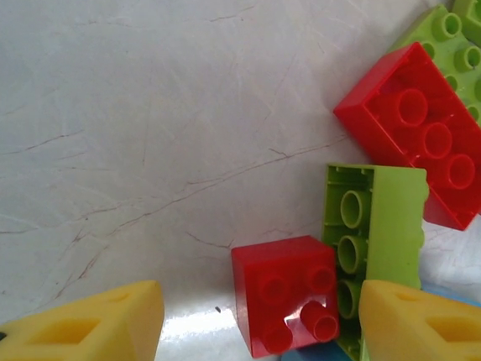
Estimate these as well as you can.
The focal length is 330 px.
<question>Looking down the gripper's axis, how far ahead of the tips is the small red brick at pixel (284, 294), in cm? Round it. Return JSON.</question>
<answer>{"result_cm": 1}</answer>
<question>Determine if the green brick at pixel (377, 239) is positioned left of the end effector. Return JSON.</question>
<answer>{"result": false}</answer>
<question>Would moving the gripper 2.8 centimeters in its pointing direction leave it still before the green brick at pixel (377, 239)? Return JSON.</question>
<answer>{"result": false}</answer>
